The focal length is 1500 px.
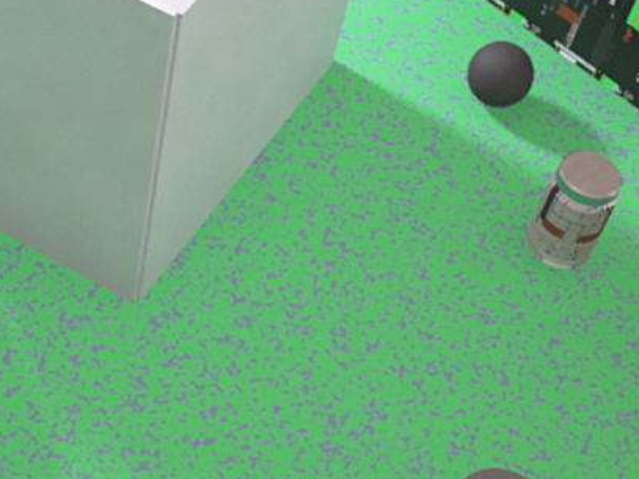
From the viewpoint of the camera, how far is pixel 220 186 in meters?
1.369

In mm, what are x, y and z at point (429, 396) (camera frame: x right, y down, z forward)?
(94, 134, 1293)

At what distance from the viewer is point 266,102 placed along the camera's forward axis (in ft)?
4.521

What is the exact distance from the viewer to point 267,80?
4.420 feet

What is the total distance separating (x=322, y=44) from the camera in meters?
1.470

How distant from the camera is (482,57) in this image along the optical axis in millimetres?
1507

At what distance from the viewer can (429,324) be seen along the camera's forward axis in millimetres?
1345

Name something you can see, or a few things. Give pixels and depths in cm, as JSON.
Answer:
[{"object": "ball", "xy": [500, 74], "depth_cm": 149.6}]

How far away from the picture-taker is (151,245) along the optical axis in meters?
1.256

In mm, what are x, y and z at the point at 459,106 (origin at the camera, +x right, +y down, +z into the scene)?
(141, -135, 1538)

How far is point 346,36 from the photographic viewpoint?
1.576 m
